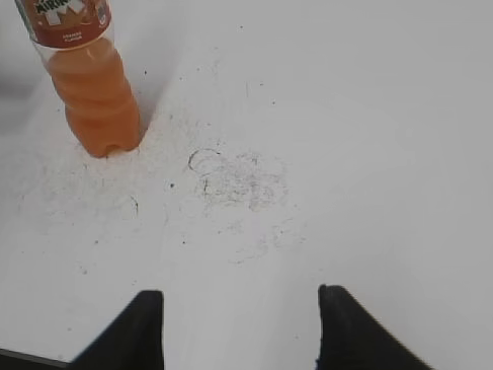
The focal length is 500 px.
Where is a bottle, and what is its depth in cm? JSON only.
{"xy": [72, 30], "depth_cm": 31.5}
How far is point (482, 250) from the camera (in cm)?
36.8
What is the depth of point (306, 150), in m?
0.43
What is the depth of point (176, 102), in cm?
47.5
